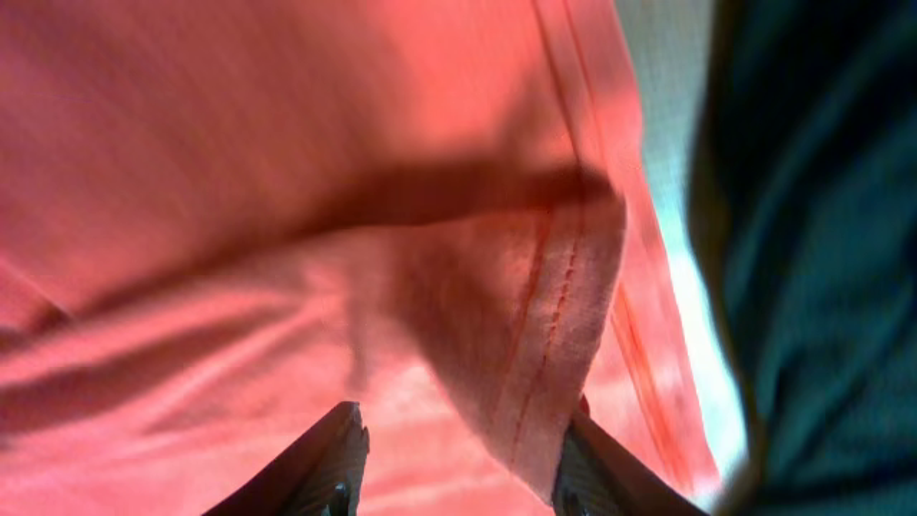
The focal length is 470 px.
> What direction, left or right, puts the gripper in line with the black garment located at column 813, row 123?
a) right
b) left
a)
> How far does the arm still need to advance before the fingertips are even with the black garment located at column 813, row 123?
2.1 centimetres
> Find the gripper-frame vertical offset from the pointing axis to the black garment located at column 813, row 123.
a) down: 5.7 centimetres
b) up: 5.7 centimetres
b)
